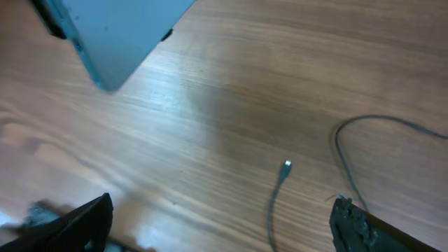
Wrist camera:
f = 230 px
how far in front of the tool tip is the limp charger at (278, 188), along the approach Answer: 9.7 in
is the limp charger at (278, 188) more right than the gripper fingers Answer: Yes
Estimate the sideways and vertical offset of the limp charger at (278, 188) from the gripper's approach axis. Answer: 3.8 in to the right and 7.7 in down
